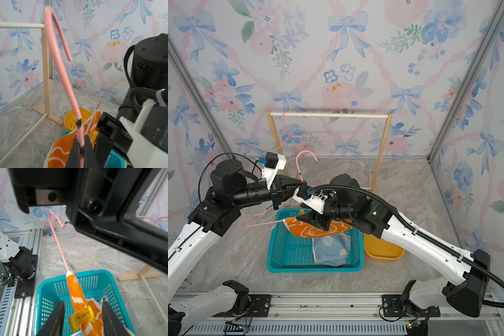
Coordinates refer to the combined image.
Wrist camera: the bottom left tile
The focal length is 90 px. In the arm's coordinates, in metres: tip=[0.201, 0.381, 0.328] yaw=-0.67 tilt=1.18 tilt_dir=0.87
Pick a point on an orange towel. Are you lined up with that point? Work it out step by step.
Orange towel: at (74, 289)
Where the gripper would land if it went straight down: (84, 310)
Offset right in the image ≈ -0.013 m
Offset up in the image ≈ 0.026 m
Image right, in the arm's axes = (cos(yaw), sin(yaw)) = (cos(-0.67), sin(-0.67)) = (0.784, -0.621)
Image up, in the arm's axes = (-sin(yaw), cos(yaw)) = (0.621, 0.784)
Move = offset right · image right + offset up · image up = -0.013 · (0.784, -0.621) + 0.026 · (0.621, 0.784) = (0.006, 0.028) m
New position = tip + move = (0.201, 0.381) + (0.006, 0.028) = (0.207, 0.409) m
Length of the move = √(0.006² + 0.028²) = 0.029 m
Lined up (within 0.02 m)? 0.029 ≥ 0.02, so no
